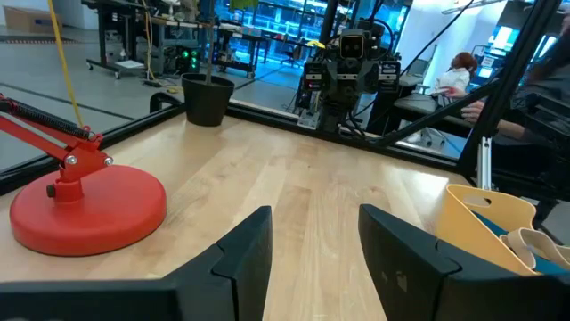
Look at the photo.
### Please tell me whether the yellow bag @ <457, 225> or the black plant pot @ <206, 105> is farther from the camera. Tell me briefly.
The black plant pot, by depth.

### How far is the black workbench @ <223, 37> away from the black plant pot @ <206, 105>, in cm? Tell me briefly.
approx 445.2 cm

